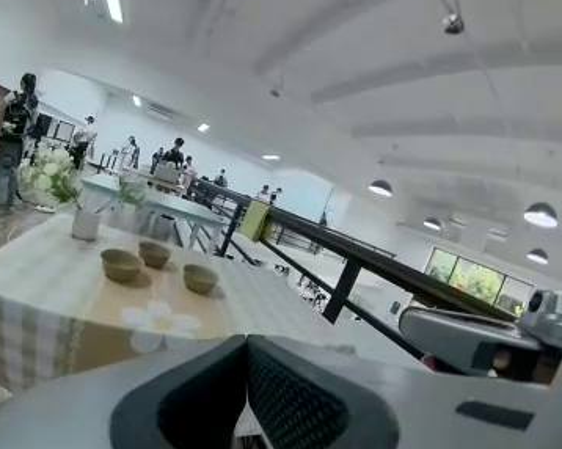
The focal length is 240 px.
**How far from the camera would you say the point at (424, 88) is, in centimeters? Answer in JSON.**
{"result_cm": 330.3}

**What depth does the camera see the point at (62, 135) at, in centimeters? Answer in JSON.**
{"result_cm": 351.2}

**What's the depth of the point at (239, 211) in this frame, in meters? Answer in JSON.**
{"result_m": 2.134}

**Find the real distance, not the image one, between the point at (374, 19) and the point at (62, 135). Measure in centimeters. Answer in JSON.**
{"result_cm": 592.2}

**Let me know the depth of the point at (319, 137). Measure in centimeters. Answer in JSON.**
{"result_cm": 510.3}

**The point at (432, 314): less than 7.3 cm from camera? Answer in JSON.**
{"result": false}

